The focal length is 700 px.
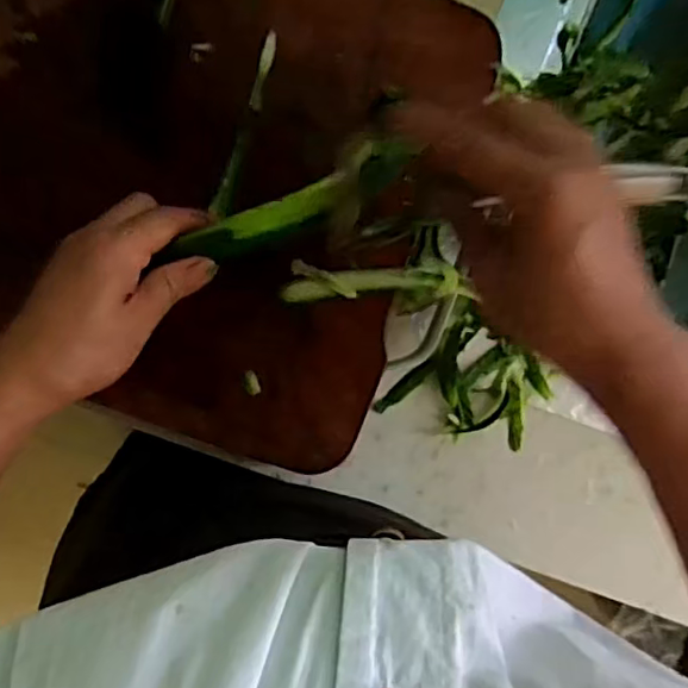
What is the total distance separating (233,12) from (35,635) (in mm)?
341

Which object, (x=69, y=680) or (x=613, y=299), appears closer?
(x=69, y=680)

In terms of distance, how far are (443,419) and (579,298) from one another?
0.18 metres

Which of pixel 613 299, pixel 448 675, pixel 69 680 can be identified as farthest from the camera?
pixel 613 299

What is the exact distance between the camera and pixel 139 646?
0.19 m

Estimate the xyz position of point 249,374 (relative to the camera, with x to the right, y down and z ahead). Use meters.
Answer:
(-0.059, 0.020, 0.409)

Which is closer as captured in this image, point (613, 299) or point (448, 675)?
point (448, 675)

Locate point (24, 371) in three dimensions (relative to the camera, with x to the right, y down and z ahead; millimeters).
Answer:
(-140, 13, 284)

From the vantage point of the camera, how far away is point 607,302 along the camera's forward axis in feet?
0.98

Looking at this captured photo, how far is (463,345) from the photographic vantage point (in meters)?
0.46

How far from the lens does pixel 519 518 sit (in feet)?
1.57

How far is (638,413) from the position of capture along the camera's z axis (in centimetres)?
29.8

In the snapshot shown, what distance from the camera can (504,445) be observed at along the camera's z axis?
475 millimetres

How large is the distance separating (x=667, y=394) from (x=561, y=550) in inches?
8.64

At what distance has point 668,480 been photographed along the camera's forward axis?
1.008 feet

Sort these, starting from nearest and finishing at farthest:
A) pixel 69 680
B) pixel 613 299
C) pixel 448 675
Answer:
pixel 69 680, pixel 448 675, pixel 613 299

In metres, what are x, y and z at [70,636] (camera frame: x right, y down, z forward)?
(-0.084, 0.090, 0.195)

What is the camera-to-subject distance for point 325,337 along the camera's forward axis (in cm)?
41.8

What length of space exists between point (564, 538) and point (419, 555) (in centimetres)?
27.4

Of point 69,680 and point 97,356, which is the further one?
point 97,356

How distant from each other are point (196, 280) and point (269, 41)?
0.15 m

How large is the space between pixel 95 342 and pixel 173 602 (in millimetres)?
138

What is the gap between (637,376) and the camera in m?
0.30
